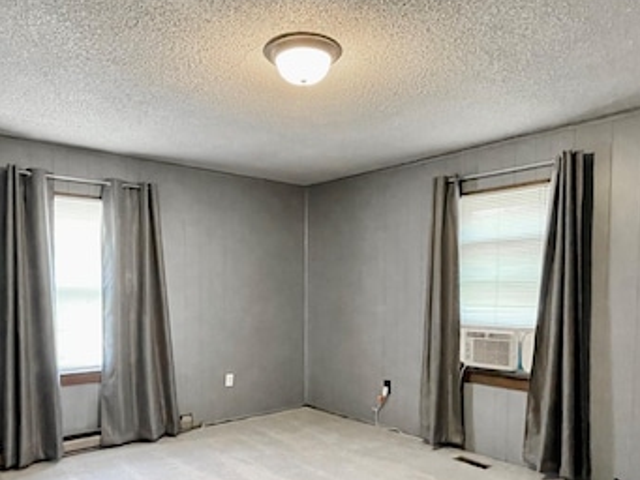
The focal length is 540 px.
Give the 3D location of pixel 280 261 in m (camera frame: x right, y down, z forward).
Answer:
(-0.39, 0.24, 5.40)

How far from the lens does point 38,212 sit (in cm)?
380

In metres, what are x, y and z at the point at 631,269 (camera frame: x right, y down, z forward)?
(1.88, 0.19, 3.30)

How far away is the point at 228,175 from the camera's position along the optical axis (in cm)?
510

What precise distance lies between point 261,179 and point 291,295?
1.18 meters

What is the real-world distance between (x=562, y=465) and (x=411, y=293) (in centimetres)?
176

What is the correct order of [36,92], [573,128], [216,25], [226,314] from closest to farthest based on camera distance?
[216,25] < [36,92] < [573,128] < [226,314]

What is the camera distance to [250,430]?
4537 mm

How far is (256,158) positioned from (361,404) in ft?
7.85

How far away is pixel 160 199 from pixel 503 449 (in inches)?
132

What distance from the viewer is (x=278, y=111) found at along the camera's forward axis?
3366 mm

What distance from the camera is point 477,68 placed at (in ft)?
9.00

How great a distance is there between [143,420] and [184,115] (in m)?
2.41

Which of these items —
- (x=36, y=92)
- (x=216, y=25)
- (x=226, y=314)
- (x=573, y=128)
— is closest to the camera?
(x=216, y=25)

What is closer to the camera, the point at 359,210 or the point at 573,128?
the point at 573,128

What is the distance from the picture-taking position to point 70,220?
4.16 metres

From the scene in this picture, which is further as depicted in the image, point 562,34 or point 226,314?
point 226,314

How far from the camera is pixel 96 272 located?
4.23 m

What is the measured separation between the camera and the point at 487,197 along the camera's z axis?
4.14 m

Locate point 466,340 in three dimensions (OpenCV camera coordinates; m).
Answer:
(1.13, 0.79, 4.11)

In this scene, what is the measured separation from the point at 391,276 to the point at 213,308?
1629mm

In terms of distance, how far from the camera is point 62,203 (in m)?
4.14

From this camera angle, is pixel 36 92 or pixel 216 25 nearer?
pixel 216 25
